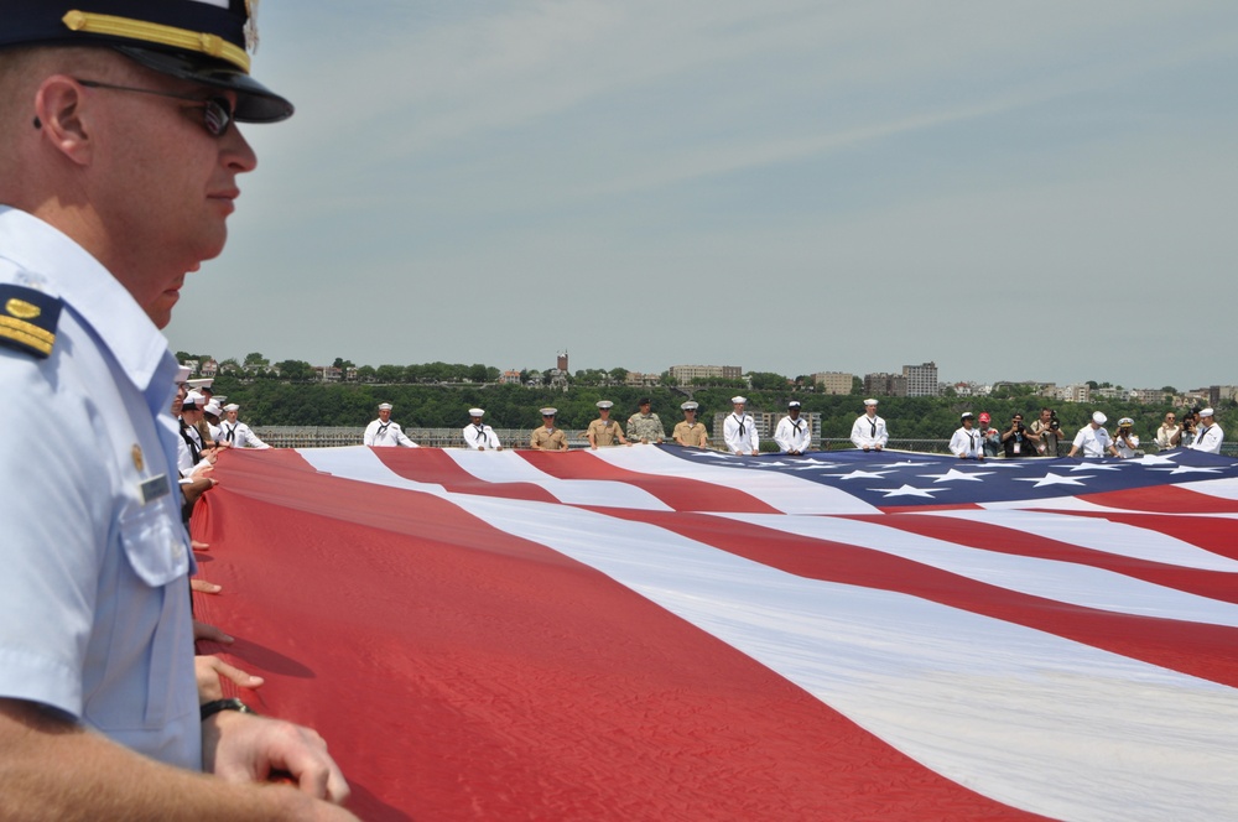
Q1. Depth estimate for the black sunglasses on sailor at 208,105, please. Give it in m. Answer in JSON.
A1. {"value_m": 1.19}

